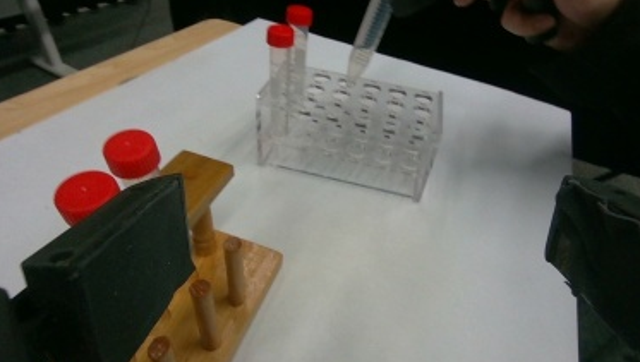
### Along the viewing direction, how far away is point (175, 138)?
37.6 cm.

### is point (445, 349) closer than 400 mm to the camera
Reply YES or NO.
YES.

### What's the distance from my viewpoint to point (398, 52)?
101.6 cm.

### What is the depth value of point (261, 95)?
30.9 cm.

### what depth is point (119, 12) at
214.3 cm.

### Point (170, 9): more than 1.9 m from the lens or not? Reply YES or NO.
NO.

